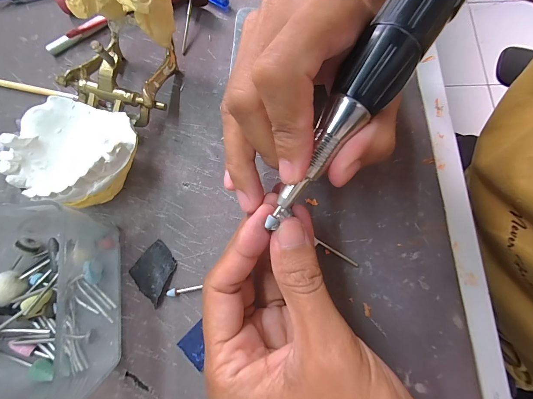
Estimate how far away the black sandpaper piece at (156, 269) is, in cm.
17.3
